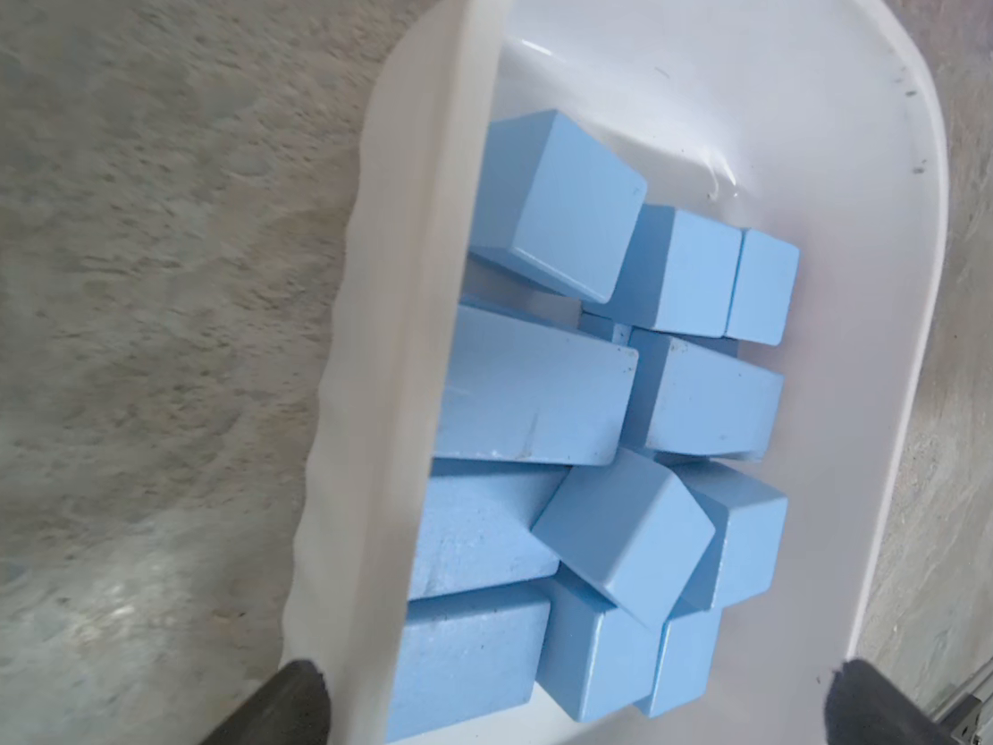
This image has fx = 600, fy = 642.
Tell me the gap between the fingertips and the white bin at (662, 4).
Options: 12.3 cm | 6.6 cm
12.3 cm
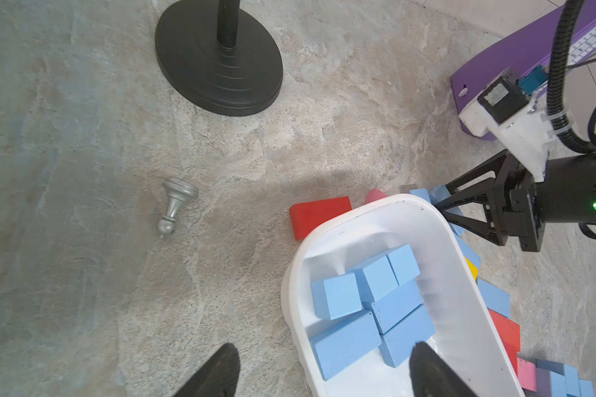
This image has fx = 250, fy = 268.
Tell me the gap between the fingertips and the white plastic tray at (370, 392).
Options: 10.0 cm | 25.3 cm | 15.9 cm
15.9 cm
